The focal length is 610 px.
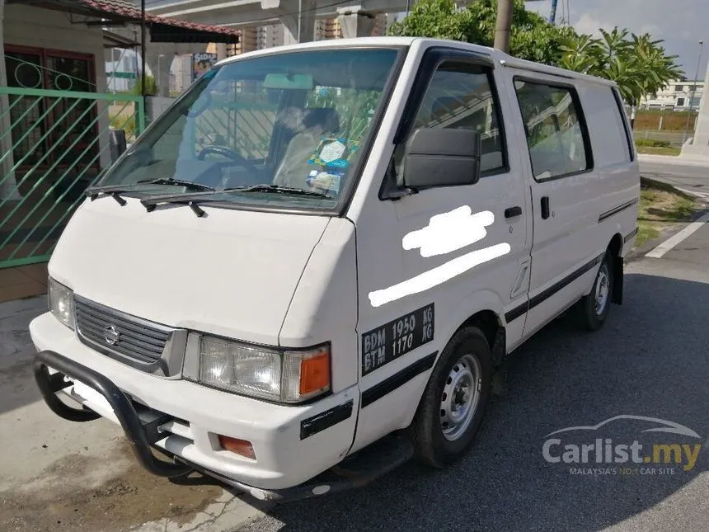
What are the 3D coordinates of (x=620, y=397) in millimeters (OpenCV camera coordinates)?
(1854, 914, 4273)

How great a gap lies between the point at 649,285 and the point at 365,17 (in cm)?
1803

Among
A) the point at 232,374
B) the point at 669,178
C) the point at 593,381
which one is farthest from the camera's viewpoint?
the point at 669,178

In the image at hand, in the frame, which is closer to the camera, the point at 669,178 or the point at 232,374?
the point at 232,374

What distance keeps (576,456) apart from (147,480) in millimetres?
2386

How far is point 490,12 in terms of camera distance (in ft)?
40.1

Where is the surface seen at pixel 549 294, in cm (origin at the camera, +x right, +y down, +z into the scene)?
(131, 19, 411)

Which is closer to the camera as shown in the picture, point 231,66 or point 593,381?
point 231,66

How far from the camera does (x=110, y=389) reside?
90.6 inches

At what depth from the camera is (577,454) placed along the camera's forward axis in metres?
3.57

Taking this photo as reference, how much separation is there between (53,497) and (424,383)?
1.92 m

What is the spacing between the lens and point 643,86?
1227 cm

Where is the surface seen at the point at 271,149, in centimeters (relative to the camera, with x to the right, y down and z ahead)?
(-41, -58, 306)

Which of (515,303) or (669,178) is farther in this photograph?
(669,178)

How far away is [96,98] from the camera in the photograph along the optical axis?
19.1 feet

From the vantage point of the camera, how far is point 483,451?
11.6 feet

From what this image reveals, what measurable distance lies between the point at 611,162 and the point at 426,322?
3167 mm

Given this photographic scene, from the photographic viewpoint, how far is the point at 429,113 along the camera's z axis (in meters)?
2.93

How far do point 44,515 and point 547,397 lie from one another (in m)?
3.12

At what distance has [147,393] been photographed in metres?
2.37

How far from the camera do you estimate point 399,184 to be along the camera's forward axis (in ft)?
8.50

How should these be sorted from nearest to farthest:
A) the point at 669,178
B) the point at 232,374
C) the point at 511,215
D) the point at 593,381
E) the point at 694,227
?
1. the point at 232,374
2. the point at 511,215
3. the point at 593,381
4. the point at 694,227
5. the point at 669,178

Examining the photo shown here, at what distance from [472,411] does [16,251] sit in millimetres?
5153
